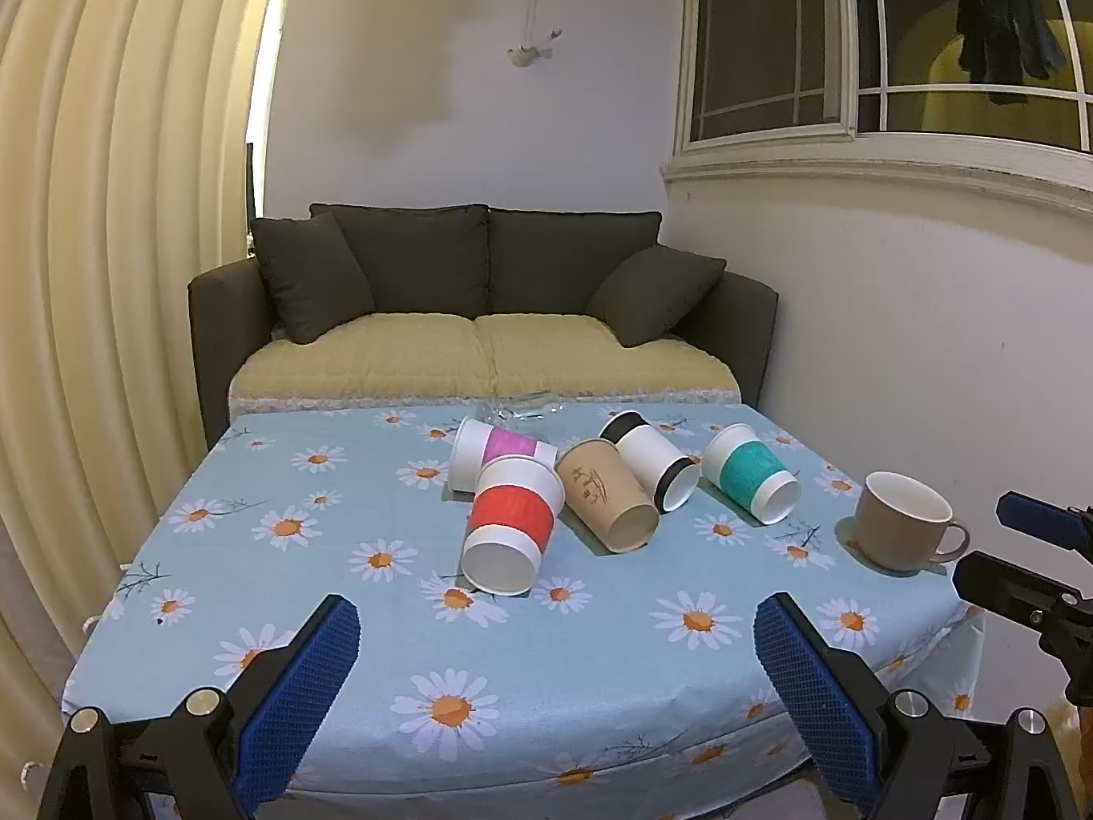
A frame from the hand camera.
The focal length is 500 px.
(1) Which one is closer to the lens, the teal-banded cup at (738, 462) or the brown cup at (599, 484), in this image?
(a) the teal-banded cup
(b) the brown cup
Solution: (b) the brown cup
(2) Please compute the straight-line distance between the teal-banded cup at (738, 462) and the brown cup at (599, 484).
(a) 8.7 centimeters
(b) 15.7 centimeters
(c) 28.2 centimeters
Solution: (b) 15.7 centimeters
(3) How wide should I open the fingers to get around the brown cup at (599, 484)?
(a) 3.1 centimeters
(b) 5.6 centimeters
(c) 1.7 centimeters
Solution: (b) 5.6 centimeters
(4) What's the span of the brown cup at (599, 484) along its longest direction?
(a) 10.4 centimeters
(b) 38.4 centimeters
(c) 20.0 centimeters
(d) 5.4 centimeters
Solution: (a) 10.4 centimeters
